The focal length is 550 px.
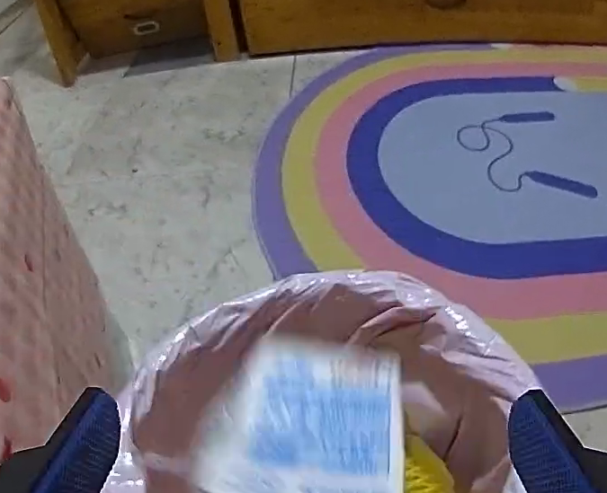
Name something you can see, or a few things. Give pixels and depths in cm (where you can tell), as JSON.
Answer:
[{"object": "blue-and-white milk carton", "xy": [306, 468]}, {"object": "pink bag", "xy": [162, 405], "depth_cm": 35.1}]

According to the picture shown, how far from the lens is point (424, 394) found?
1.261 feet

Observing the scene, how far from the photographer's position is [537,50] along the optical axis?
116.6cm

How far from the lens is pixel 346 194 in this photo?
2.871 feet

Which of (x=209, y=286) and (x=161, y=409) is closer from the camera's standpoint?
(x=161, y=409)

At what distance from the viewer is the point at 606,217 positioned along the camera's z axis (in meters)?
0.768

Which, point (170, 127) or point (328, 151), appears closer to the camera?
point (328, 151)

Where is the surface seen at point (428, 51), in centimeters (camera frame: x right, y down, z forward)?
(28.6, -44.9, 119.8)

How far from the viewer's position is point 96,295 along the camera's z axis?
0.599m

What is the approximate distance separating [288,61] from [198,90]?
21.7 cm

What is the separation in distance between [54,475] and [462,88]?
111.4cm

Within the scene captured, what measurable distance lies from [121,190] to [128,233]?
0.125m

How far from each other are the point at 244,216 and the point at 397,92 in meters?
0.438

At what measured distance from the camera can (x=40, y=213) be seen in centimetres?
47.3

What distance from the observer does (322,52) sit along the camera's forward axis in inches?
49.19

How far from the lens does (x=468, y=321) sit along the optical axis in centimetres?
34.0

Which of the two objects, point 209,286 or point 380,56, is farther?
point 380,56

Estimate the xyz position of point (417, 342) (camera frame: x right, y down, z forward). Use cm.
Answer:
(7.8, 6.6, 36.9)
